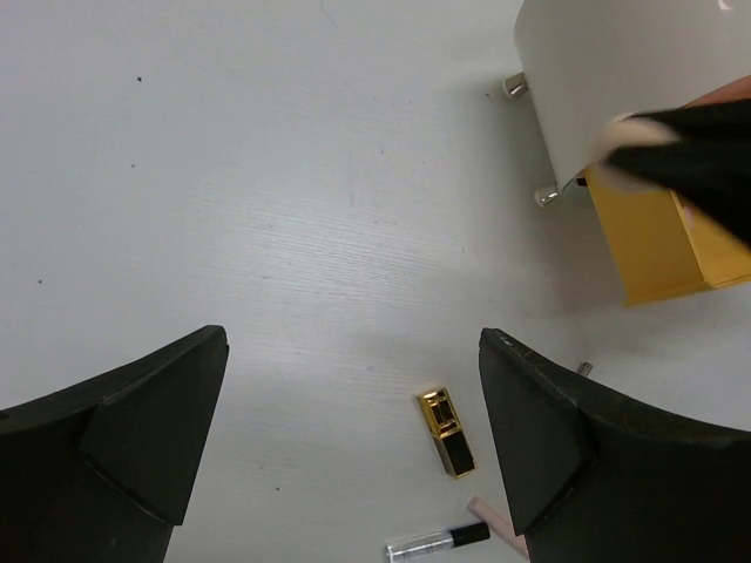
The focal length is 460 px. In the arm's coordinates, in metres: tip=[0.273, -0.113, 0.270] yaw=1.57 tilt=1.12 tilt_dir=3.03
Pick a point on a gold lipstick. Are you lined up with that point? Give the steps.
Gold lipstick: at (447, 432)
Where the gripper would land if lowered vertically: (293, 371)
Offset right in the image ≈ 0.132 m
Offset up in the image ≈ -0.051 m
Image right, in the arm's axes = (cos(yaw), sin(yaw)) = (cos(1.57), sin(1.57)) = (0.001, 1.000)
Image up, in the arm's axes = (-sin(yaw), cos(yaw)) = (-1.000, 0.001)
Move = offset right * image right + offset up * image up = 0.132 * (0.001, 1.000) + (-0.051) * (-1.000, 0.001) = (0.051, 0.132) m
Goal = tip + move = (0.273, -0.113) + (0.051, 0.132) = (0.324, 0.019) m
Distance to move = sqrt(0.051^2 + 0.132^2) = 0.142 m
Lined up (within 0.02 m)? 0.142 >= 0.02, so no
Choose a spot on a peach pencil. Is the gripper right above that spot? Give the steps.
Peach pencil: at (493, 520)
Where the gripper would land if lowered vertically: (293, 371)
Offset right in the image ≈ 0.179 m
Offset up in the image ≈ -0.128 m
Image right, in the arm's axes = (cos(yaw), sin(yaw)) = (cos(1.57), sin(1.57)) = (0.001, 1.000)
Image up, in the arm's axes = (-sin(yaw), cos(yaw)) = (-1.000, 0.001)
Move = offset right * image right + offset up * image up = 0.179 * (0.001, 1.000) + (-0.128) * (-1.000, 0.001) = (0.128, 0.179) m
Goal = tip + move = (0.273, -0.113) + (0.128, 0.179) = (0.401, 0.066) m
Distance to move = sqrt(0.128^2 + 0.179^2) = 0.220 m
Lined up (within 0.02 m)? 0.220 >= 0.02, so no
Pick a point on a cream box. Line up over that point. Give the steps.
Cream box: at (610, 70)
Where the gripper would land if lowered vertically: (293, 371)
Offset right in the image ≈ 0.201 m
Offset up in the image ≈ 0.204 m
Image right, in the arm's axes = (cos(yaw), sin(yaw)) = (cos(1.57), sin(1.57)) = (0.001, 1.000)
Image up, in the arm's axes = (-sin(yaw), cos(yaw)) = (-1.000, 0.001)
Move = offset right * image right + offset up * image up = 0.201 * (0.001, 1.000) + 0.204 * (-1.000, 0.001) = (-0.204, 0.201) m
Goal = tip + move = (0.273, -0.113) + (-0.204, 0.201) = (0.069, 0.088) m
Distance to move = sqrt((-0.204)^2 + 0.201^2) = 0.286 m
Lined up to begin with (within 0.02 m)? 0.286 >= 0.02, so no
